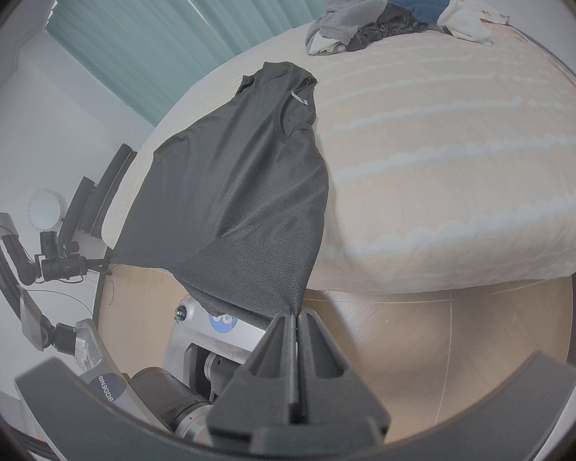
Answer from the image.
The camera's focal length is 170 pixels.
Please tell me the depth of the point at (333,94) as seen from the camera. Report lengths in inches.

9.0 inches

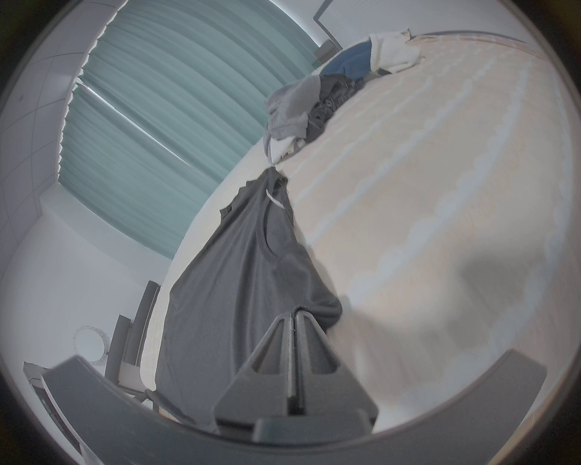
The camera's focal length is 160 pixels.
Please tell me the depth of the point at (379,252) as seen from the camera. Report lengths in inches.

4.1 inches

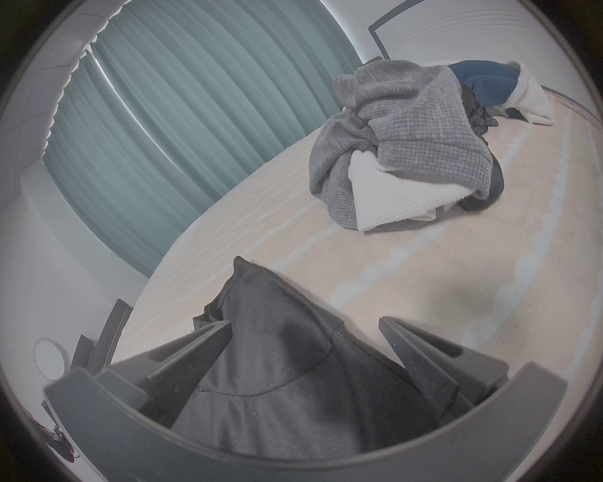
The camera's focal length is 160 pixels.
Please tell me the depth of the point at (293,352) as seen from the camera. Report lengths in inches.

4.1 inches

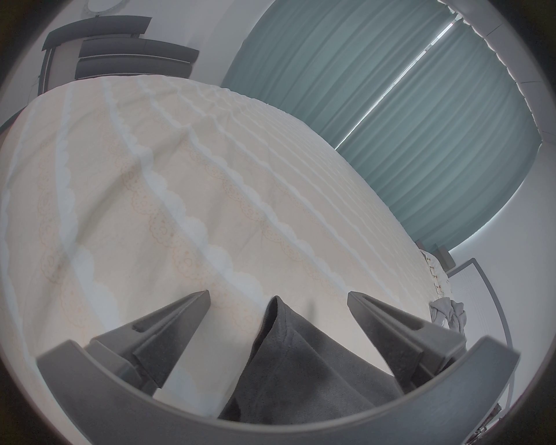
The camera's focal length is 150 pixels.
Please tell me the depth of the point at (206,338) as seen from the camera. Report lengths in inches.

2.7 inches

